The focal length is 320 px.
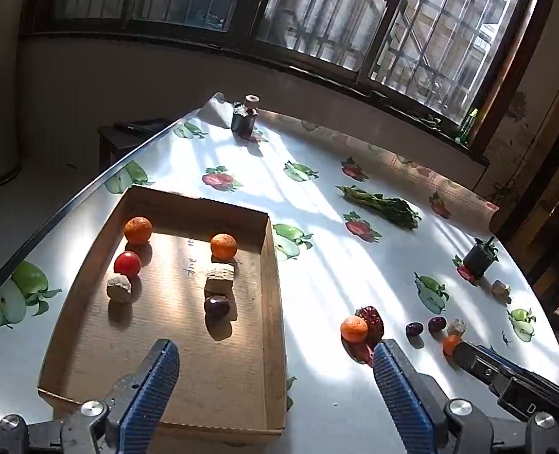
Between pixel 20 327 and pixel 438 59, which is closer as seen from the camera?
pixel 20 327

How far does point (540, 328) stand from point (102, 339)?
2.469 ft

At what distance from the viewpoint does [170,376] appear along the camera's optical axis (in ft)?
0.327

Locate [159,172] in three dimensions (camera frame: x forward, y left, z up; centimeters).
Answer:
(51.1, 20.4, 9.6)

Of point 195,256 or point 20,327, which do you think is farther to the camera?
point 195,256

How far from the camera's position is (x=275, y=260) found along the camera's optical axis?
1.225ft

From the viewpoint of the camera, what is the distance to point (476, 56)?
1.201 metres

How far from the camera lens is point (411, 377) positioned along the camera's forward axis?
0.264 ft

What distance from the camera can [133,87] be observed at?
54.01 inches

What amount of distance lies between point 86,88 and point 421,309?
5.899ft

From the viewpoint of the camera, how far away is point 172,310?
0.309 meters

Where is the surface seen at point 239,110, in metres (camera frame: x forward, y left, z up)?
(0.730, 0.097, 0.284)

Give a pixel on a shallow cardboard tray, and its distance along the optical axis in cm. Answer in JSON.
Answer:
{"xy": [274, 303], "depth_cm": 33.2}

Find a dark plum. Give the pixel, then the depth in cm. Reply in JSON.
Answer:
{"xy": [218, 307], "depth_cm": 31.0}

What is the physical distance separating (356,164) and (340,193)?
18.9 centimetres

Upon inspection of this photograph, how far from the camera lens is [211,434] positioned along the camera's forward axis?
19.7 centimetres

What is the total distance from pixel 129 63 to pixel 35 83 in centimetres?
69.0

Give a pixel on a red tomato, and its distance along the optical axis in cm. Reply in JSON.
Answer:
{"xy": [127, 263], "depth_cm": 30.7}

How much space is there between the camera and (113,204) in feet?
1.309

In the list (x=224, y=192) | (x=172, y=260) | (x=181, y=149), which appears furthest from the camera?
(x=181, y=149)
